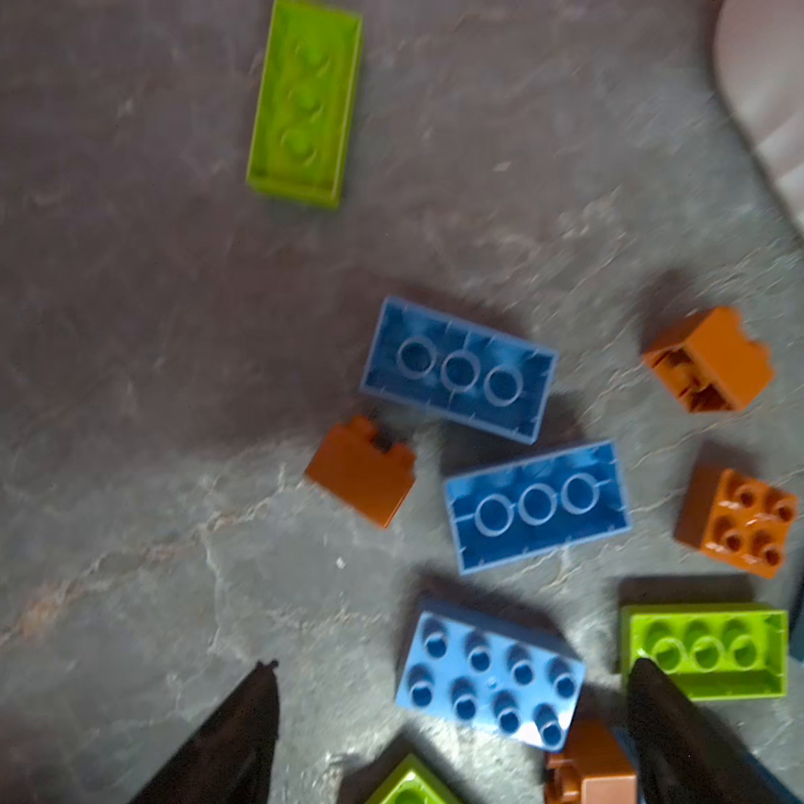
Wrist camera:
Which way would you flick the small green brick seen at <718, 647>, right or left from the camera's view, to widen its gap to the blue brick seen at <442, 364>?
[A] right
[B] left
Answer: A
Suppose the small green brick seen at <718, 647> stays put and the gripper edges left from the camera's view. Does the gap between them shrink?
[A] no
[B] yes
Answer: A
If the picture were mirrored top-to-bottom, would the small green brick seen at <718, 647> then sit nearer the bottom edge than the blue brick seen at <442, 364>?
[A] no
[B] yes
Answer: A
